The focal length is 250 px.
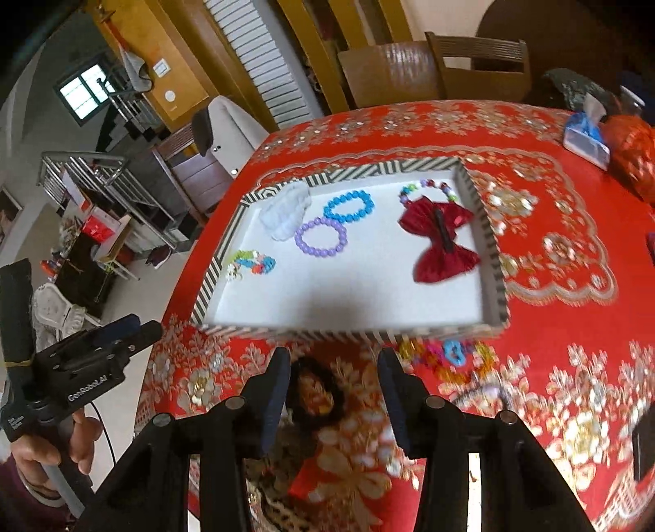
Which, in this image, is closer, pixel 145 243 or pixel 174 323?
pixel 174 323

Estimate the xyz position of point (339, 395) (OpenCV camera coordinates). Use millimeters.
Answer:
(8, 92, 210)

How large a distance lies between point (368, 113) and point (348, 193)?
33.3 cm

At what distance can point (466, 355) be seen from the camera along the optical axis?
0.19 meters

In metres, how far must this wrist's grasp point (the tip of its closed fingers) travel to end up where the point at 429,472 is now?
0.08

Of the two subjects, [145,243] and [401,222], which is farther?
[145,243]

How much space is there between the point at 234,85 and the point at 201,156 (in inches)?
14.88

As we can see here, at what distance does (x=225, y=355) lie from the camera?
273 mm

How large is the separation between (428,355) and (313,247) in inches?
7.05

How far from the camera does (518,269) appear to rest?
0.20 m

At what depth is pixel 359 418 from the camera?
0.19 metres

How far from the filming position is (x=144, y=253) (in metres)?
2.31

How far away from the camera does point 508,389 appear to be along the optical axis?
0.16 meters

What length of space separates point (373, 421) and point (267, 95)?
48.57 inches

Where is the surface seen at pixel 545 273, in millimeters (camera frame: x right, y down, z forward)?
(221, -17, 189)

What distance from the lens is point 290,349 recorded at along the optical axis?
25.0 centimetres

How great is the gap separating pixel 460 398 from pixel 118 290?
10.764 feet

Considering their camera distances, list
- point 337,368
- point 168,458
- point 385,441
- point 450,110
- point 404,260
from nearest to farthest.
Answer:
point 168,458 → point 385,441 → point 337,368 → point 404,260 → point 450,110

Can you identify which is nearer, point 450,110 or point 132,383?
point 450,110

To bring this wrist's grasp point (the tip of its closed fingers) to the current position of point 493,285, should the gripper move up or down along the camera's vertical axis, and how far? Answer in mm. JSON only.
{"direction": "up", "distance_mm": 41}

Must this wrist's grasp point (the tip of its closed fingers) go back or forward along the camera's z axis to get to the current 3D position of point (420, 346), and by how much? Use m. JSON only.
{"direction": "forward", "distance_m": 0.074}

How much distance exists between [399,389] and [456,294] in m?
0.16

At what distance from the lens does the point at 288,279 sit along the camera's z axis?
0.29 metres

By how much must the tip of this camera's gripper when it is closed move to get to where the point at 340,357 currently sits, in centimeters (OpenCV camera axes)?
(0.8, 2.5, 9.9)

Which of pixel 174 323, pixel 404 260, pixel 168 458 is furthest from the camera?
pixel 174 323

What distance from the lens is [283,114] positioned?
949mm

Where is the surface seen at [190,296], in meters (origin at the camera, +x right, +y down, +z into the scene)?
(-0.218, 0.009, 0.353)
